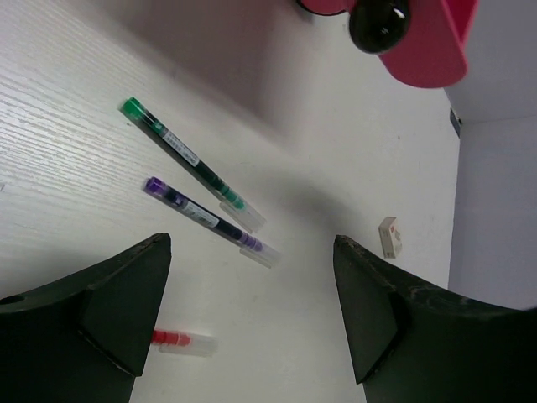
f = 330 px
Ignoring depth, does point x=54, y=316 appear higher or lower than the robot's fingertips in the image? lower
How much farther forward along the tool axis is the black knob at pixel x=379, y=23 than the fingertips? approximately 8.7 cm
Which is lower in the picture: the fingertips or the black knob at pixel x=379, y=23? the fingertips
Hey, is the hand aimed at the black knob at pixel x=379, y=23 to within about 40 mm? nope
